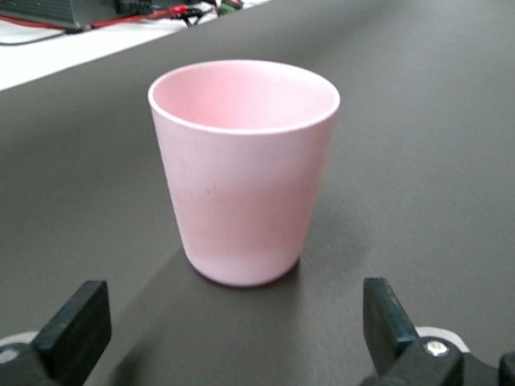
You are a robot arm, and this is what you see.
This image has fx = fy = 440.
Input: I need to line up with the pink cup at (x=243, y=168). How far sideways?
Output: Best guess: 3 mm to the right.
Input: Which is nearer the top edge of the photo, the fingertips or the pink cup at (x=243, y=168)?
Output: The pink cup at (x=243, y=168) is closer to the top edge than the fingertips.
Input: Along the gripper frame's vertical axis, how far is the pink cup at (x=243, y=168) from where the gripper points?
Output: It's 55 mm up.
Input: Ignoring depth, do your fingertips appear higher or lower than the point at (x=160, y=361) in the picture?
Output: In the picture, the fingertips appear higher than the point at (x=160, y=361).
